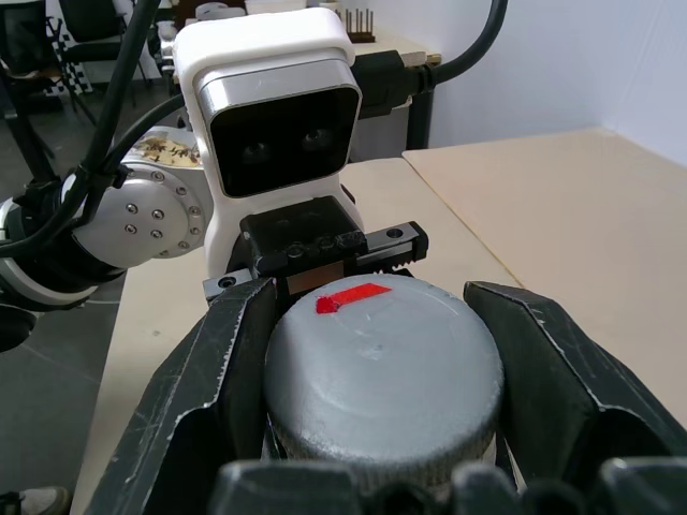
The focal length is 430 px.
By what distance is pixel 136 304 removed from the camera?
396mm

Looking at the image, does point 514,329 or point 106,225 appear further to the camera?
point 106,225

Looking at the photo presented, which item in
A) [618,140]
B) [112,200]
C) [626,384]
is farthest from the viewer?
[618,140]

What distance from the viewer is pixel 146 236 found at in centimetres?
22.0

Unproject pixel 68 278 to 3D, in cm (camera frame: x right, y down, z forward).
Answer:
(-14.6, 1.2, 22.6)

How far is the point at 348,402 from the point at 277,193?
8.7cm

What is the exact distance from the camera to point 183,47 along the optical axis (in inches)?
4.32

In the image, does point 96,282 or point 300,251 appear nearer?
point 300,251

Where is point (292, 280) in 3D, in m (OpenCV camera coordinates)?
(-0.014, 0.007, 0.130)

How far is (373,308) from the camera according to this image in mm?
93

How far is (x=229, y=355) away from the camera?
67 mm

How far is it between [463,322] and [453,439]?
0.087 feet

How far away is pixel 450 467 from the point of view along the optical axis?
6.7 cm

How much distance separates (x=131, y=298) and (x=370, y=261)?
33.6cm

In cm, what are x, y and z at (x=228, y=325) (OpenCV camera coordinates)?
(-1.9, 1.2, 7.4)

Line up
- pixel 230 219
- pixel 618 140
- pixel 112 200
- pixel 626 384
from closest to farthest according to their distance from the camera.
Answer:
1. pixel 626 384
2. pixel 230 219
3. pixel 112 200
4. pixel 618 140

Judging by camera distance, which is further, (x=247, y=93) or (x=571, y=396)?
(x=247, y=93)

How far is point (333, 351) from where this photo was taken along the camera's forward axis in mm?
83

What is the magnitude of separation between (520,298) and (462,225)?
439 mm

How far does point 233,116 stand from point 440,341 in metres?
0.07

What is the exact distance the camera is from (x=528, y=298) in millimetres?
83

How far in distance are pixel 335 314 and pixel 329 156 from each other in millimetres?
64

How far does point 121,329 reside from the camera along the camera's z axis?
368mm
